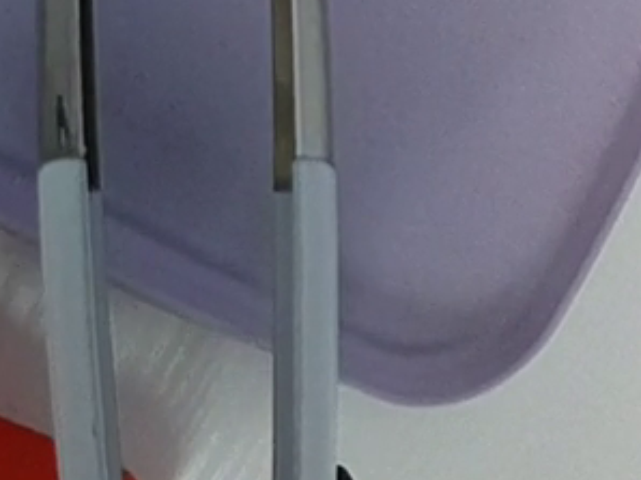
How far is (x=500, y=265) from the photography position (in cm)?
18.2

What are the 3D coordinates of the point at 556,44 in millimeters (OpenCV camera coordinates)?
(58, -45, 169)

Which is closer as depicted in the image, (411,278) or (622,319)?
(411,278)

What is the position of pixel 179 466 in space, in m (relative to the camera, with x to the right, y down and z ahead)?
(-0.033, 0.057, 0.176)

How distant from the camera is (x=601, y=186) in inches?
7.13

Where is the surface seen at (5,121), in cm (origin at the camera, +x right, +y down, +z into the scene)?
(-6.4, -2.3, 13.9)

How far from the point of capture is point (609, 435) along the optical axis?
0.22 metres

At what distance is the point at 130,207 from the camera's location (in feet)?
0.50

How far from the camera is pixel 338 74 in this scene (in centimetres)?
15.6

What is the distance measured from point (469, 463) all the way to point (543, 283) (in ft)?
0.18

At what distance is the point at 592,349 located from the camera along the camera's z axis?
0.20m

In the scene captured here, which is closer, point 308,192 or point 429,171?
point 308,192

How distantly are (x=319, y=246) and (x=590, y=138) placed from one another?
134 millimetres

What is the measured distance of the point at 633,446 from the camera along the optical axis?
222mm

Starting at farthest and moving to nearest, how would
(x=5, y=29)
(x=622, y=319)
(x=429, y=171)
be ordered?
(x=622, y=319) > (x=429, y=171) > (x=5, y=29)

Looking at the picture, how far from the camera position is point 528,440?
0.21 meters

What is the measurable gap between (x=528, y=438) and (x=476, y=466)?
1.7 cm

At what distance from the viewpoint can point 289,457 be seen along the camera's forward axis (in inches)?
2.58

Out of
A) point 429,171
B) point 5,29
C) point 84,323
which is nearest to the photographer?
point 84,323

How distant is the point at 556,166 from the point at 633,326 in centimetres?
6.1

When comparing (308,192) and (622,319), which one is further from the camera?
(622,319)

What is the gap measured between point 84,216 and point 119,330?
0.358 ft
